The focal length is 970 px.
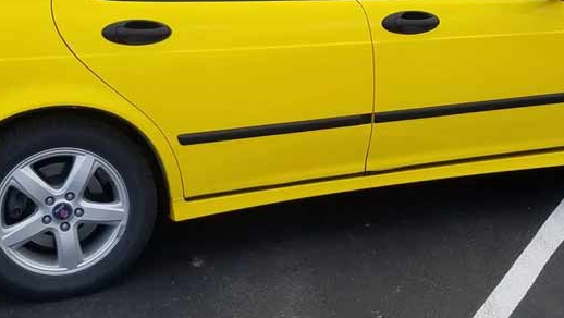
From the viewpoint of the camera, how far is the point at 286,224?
457cm

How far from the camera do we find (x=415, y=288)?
3889 mm

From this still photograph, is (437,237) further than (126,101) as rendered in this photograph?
Yes

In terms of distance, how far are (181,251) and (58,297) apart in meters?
0.64

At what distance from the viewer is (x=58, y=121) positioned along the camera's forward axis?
3.69 m

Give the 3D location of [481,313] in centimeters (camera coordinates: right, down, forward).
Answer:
(75, 58, 367)

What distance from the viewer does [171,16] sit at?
146 inches

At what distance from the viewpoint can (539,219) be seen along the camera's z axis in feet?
14.7

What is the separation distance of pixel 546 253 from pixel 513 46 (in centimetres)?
89

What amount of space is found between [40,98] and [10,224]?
0.54m

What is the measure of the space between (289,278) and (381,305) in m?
0.45

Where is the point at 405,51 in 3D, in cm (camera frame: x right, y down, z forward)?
(51, -44, 395)

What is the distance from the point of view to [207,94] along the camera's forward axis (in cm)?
375

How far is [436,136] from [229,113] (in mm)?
927

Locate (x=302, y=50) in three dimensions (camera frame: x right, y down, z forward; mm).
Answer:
(80, -428, 3816)

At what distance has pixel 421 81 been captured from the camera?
13.1 ft

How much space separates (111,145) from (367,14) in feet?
3.75

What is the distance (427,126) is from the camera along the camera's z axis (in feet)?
13.4

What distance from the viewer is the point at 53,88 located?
11.7 ft
